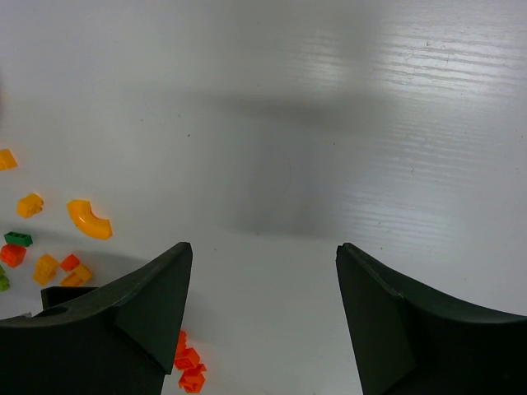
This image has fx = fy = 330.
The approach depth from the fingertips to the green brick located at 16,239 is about 9.7 centimetres.
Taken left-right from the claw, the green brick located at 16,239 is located 24.0 centimetres left.
